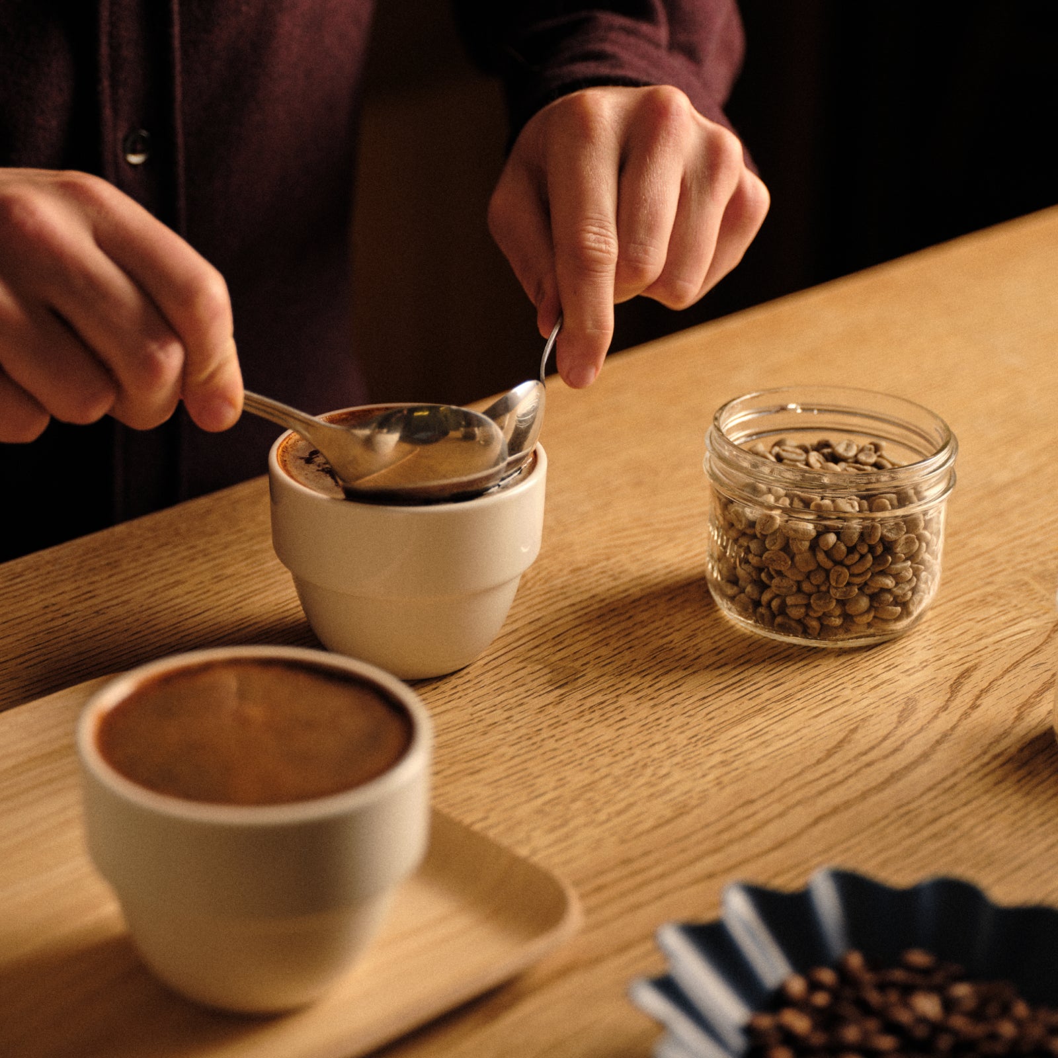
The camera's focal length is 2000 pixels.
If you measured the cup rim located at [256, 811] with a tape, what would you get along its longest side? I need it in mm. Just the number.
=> 87
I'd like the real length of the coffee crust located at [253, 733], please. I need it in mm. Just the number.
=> 80
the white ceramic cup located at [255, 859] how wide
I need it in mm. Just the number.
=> 88
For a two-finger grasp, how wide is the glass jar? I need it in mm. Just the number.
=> 80
